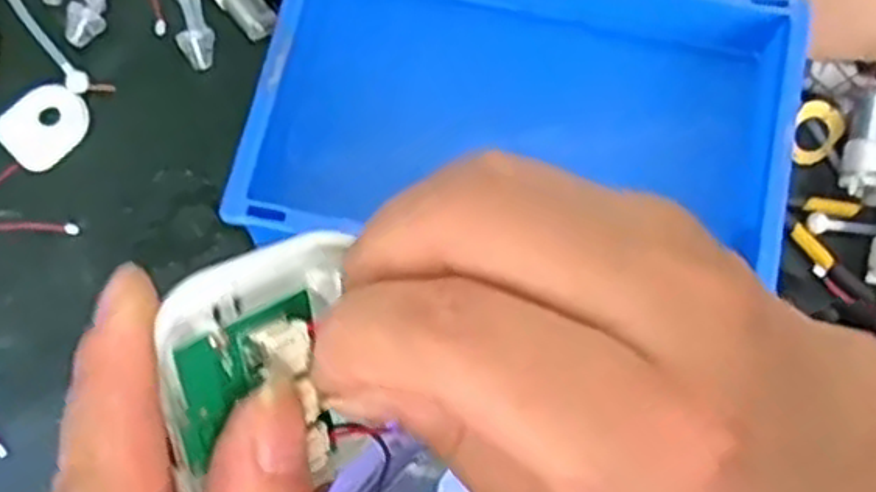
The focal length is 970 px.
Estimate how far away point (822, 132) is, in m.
0.63
